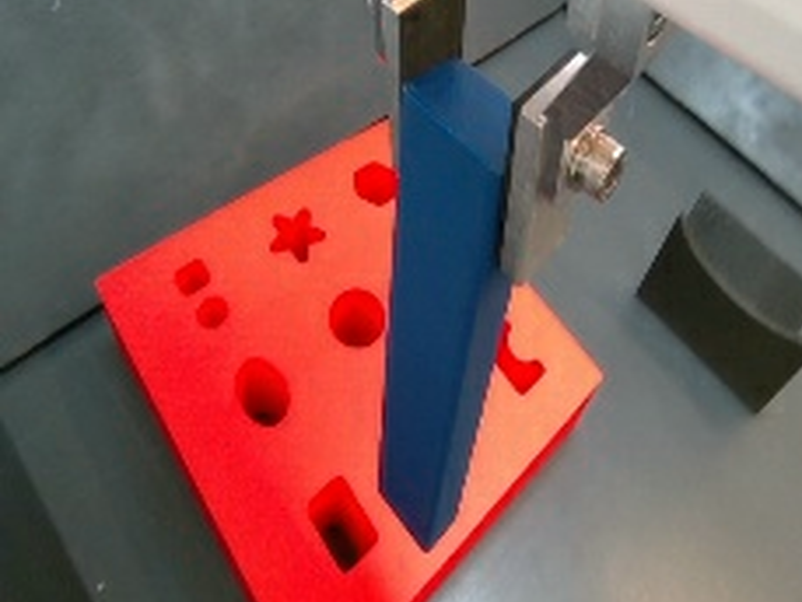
Edge to edge, how wide is the blue bar? Tell me briefly.

Roughly 35 mm.

Using depth, how far is the small dark grey curved holder @ <716, 285> from the blue bar @ <450, 288>? Tell me briefly.

~343 mm

The blue bar and the red board: which is further from the camera? Tell me briefly.

The red board.

